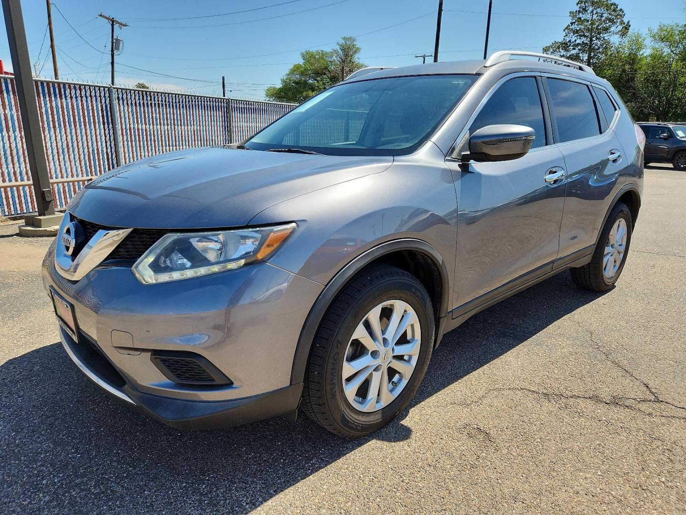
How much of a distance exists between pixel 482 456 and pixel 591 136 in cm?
259

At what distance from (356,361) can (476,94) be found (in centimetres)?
160

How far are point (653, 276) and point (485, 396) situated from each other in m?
3.24

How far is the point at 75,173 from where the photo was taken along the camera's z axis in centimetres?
817

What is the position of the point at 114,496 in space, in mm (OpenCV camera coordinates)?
(-882, 921, 1892)

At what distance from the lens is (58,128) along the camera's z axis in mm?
7789

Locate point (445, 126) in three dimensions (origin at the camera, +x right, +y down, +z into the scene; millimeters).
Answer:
(525, -669, 2512)

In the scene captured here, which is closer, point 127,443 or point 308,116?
point 127,443

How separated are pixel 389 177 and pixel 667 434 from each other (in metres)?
1.79

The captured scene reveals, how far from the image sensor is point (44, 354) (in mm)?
3029

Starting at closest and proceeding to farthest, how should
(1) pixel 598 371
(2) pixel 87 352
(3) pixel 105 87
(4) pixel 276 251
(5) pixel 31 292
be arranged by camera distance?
(4) pixel 276 251, (2) pixel 87 352, (1) pixel 598 371, (5) pixel 31 292, (3) pixel 105 87

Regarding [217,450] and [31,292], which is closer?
[217,450]

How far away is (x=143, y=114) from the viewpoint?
9281mm

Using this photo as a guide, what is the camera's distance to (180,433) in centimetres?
228

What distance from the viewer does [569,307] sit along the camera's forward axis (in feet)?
13.1

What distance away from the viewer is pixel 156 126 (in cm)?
958

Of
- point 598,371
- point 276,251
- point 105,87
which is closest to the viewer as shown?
point 276,251

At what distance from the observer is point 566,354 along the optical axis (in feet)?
10.3

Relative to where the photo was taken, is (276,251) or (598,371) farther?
(598,371)

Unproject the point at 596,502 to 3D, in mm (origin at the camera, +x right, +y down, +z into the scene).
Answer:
(980, 948, 1899)

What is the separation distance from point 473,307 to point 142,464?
181 cm

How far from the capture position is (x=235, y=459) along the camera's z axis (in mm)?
2123

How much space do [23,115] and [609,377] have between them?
6.83 m
